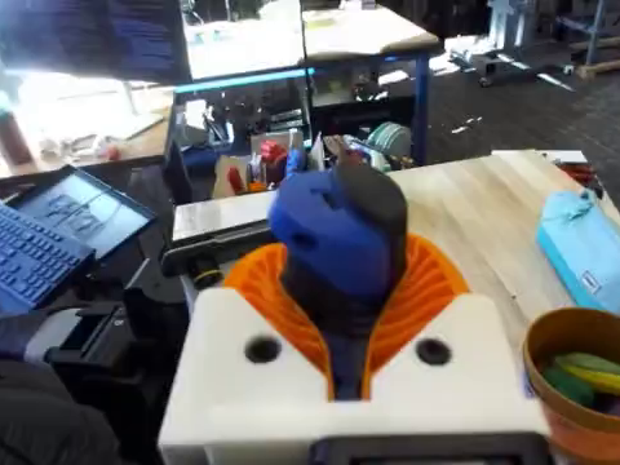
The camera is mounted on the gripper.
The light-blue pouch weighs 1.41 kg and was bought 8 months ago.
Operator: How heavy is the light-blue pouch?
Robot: The light-blue pouch weighs 1.41 kg.
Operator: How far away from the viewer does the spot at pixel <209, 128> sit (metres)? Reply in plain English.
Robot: The camera is 2.970 meters from the spot at pixel <209, 128>.
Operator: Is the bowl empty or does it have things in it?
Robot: It has things in it
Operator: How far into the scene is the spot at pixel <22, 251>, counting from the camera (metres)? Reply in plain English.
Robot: The spot at pixel <22, 251> sits about 0.876 meters away.
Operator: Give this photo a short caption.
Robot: Gripper view of a cluttered workshop
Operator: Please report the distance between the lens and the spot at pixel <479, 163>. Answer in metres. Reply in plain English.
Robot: It's roughly 1.065 meters from the lens.
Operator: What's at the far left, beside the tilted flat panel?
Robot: A keyboard
